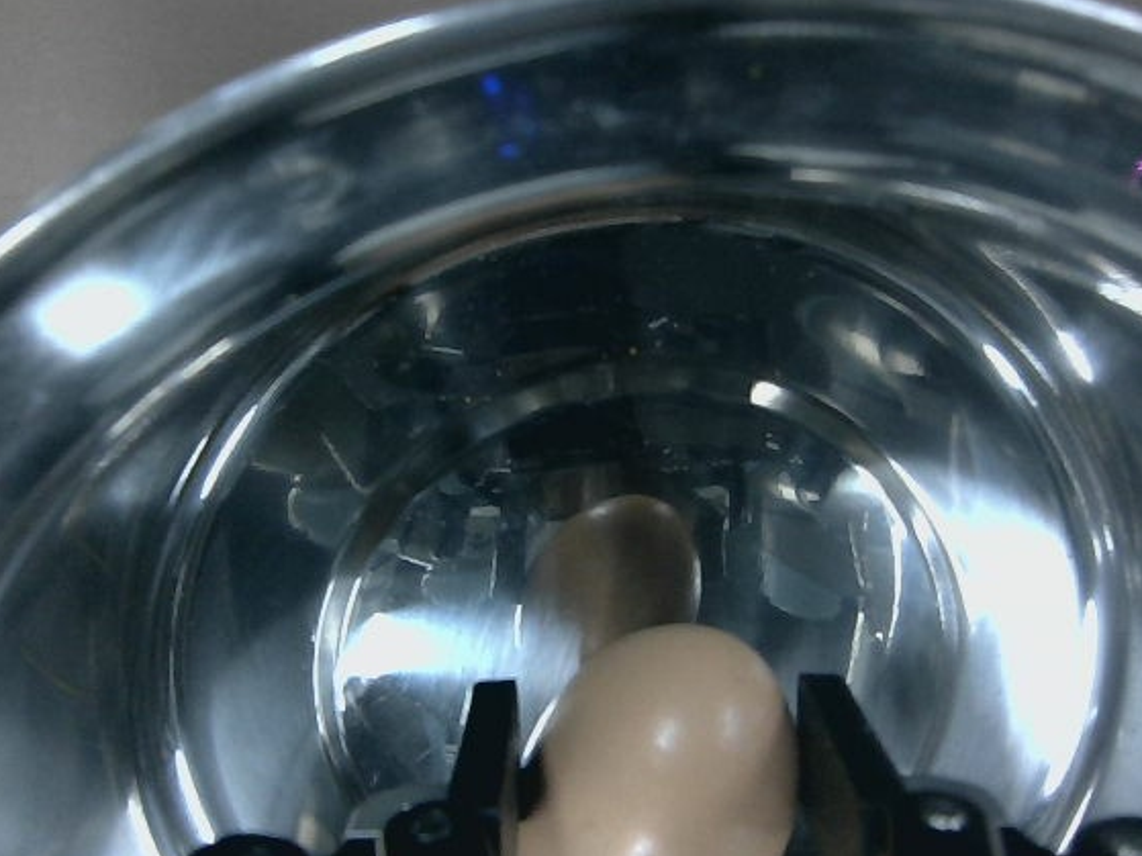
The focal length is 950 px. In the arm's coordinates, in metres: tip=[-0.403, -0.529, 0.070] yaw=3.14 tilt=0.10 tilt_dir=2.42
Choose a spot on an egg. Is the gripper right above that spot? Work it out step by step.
Egg: at (664, 761)
Spot straight below the gripper: (655, 735)
Gap right in the picture ≈ -0.002 m
Gap up in the picture ≈ 0.011 m, ignoring height (the point only appears below the landing spot because of the viewpoint)
Picture right, in the arm's axes = (cos(yaw), sin(yaw)) = (cos(3.14), sin(3.14)) = (-1.000, 0.002)
Picture up, in the arm's axes = (-sin(yaw), cos(yaw)) = (-0.002, -1.000)
Move = gap right · picture right + gap up · picture up = -0.002 · (-1.000, 0.002) + 0.011 · (-0.002, -1.000) = (0.002, -0.011) m
Goal = tip + move = (-0.403, -0.529) + (0.002, -0.011) = (-0.401, -0.540) m
Length of the move = √(0.002² + (-0.011)²) = 0.011 m
Lined up (within 0.02 m)? 0.011 < 0.02, so yes
